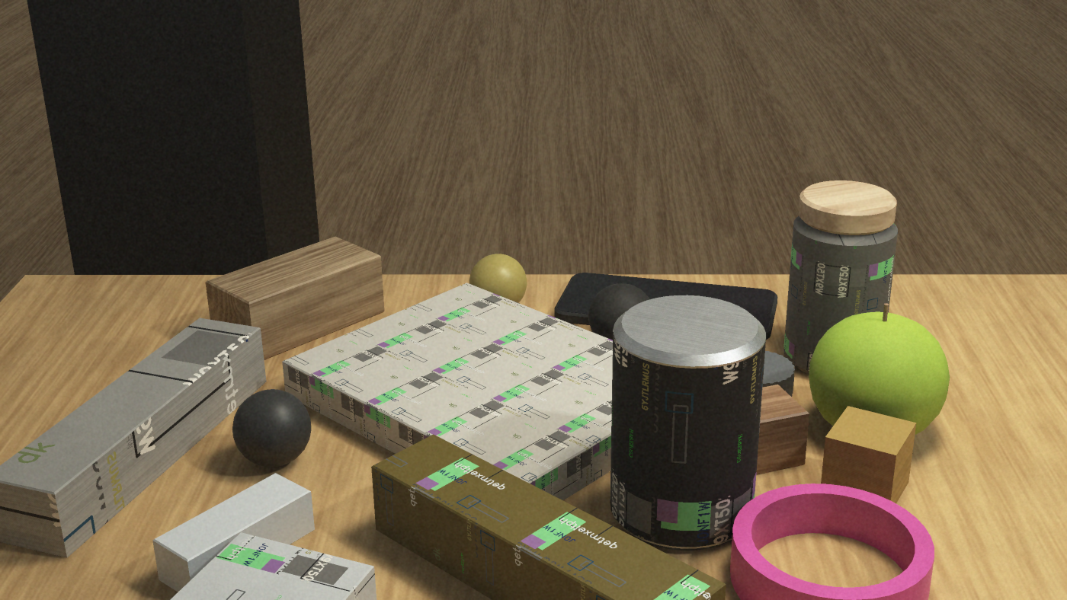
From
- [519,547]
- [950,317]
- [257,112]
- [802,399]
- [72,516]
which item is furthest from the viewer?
[257,112]

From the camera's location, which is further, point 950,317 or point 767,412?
point 950,317

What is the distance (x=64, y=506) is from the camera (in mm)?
646

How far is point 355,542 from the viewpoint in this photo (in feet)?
2.179

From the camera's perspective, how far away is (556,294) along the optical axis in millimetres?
933

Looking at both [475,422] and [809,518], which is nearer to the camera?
[809,518]

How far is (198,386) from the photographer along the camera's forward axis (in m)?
0.746

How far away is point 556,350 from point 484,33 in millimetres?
3871

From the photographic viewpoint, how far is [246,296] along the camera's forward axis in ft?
2.727

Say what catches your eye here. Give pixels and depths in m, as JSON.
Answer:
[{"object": "box", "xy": [126, 436], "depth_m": 0.687}, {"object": "ball", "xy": [271, 428], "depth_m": 0.705}]

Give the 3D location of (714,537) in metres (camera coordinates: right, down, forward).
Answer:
(0.090, 0.117, 0.649)

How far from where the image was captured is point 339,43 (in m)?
4.443

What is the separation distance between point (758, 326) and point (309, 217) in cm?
172.7

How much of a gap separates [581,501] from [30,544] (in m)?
0.281

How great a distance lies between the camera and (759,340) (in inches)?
24.62

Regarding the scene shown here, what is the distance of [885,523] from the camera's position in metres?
0.645

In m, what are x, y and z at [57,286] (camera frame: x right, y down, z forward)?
(-0.346, -0.010, 0.955)

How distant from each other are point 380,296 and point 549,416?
0.716ft
